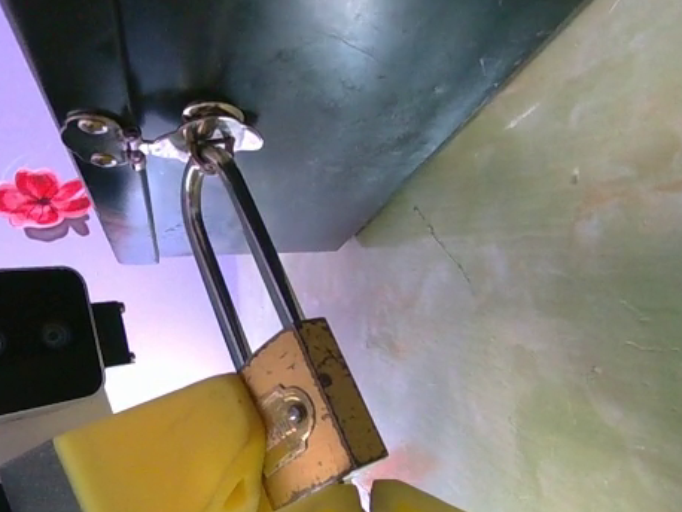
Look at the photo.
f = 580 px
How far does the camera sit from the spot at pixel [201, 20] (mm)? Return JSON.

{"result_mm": 88}

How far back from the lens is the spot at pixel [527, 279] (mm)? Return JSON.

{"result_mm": 122}

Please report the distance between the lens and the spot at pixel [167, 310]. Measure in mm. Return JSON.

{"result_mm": 738}

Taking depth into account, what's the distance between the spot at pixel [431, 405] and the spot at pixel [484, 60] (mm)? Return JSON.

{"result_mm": 104}

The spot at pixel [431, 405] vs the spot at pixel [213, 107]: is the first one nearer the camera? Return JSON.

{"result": false}

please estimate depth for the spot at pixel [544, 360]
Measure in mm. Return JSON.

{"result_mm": 118}

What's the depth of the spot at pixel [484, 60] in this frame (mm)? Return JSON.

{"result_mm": 113}

